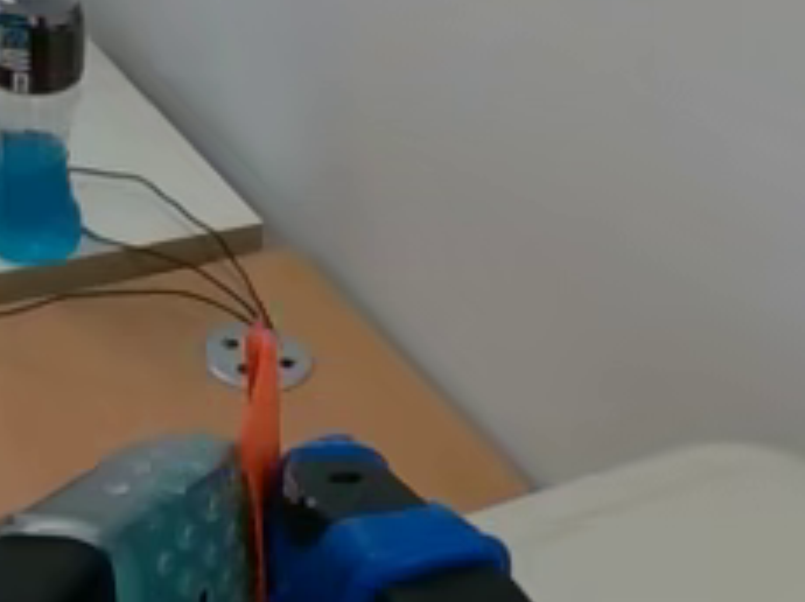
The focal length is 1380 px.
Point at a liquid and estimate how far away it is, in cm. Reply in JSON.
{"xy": [29, 208], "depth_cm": 98.2}
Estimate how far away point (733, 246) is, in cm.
70.5
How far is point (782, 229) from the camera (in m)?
0.675
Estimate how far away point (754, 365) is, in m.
0.716
